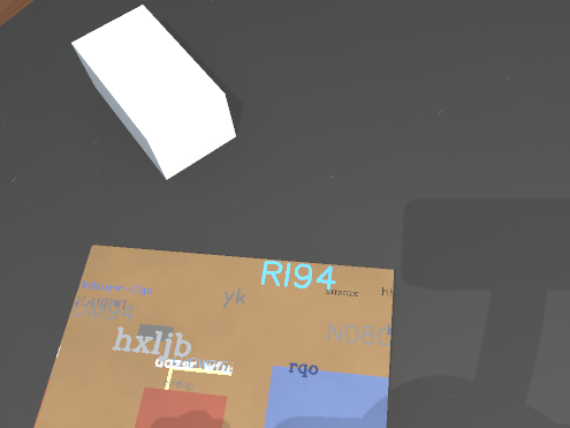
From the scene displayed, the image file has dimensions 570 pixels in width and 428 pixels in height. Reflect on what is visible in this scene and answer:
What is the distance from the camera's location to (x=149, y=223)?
1.094 feet

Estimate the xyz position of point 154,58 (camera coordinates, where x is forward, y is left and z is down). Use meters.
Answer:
(0.341, 0.075, -0.089)

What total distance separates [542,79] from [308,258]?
0.617 feet

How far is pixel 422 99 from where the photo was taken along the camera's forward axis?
0.360m

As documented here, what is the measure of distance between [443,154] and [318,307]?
122mm

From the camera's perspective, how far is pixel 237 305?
29.2 centimetres

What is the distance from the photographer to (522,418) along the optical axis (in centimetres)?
26.4

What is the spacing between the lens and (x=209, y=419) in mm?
266

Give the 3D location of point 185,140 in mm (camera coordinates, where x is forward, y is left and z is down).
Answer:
(332, 56, -41)

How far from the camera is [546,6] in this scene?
390 mm

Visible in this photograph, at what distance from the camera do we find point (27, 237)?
0.336 metres

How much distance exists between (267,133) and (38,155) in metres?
0.141

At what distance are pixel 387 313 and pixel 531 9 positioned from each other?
0.242 m

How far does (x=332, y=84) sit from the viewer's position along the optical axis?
1.221ft

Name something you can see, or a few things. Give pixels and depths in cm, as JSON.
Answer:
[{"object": "box", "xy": [157, 90], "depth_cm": 32.8}]
